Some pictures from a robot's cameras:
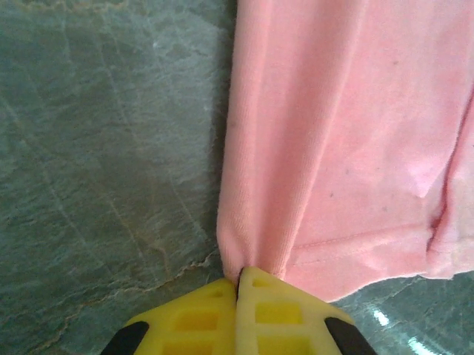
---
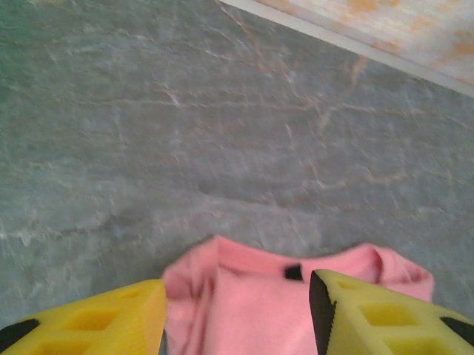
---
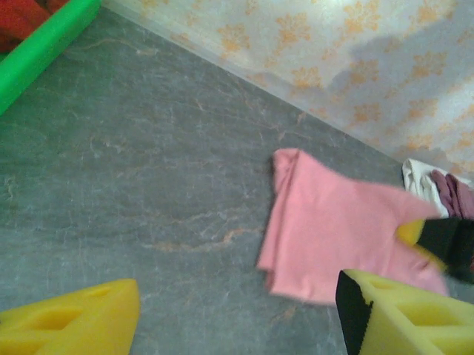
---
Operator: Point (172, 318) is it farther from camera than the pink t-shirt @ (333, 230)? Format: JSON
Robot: {"answer": false}
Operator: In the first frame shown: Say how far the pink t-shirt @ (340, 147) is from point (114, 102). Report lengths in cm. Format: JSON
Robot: {"answer_cm": 7.5}
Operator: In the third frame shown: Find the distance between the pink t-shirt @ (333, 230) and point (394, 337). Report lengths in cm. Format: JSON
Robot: {"answer_cm": 33.8}
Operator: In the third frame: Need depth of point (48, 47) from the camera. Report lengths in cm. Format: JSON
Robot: {"answer_cm": 25.0}
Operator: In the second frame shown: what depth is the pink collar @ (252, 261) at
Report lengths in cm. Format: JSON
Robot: {"answer_cm": 22.5}
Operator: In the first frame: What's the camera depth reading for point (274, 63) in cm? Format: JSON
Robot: {"answer_cm": 8.3}
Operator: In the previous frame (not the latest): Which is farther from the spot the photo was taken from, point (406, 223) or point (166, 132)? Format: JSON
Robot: {"answer": "point (406, 223)"}
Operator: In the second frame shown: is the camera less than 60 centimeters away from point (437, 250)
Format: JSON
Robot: {"answer": true}
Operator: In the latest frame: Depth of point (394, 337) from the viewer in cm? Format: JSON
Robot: {"answer_cm": 6.1}
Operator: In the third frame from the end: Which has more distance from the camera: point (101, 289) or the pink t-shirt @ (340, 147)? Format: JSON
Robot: {"answer": "pink t-shirt @ (340, 147)"}
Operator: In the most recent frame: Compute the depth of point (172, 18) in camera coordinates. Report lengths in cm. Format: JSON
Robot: {"answer_cm": 44.9}
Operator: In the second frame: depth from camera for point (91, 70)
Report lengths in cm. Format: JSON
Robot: {"answer_cm": 20.9}
